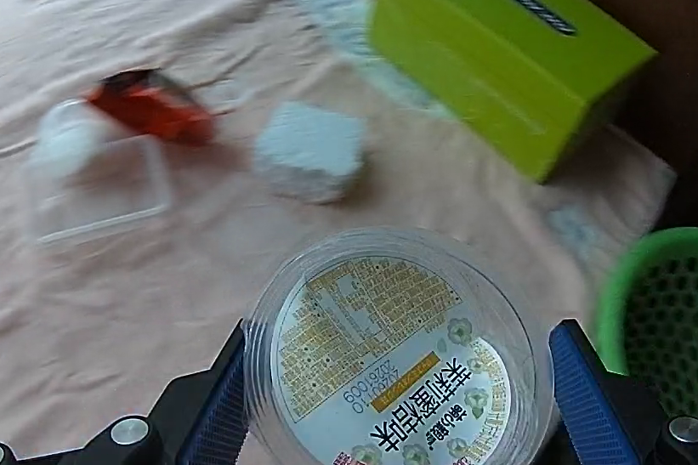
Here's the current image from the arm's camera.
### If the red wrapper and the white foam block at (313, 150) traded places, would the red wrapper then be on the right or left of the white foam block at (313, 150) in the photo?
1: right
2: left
1

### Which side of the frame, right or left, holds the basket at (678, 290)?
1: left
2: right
2

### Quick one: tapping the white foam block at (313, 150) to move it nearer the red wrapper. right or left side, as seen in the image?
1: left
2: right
2

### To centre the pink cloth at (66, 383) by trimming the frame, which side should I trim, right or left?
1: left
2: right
2

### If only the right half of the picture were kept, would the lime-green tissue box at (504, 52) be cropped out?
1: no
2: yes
1

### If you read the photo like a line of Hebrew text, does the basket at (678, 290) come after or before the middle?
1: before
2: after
1

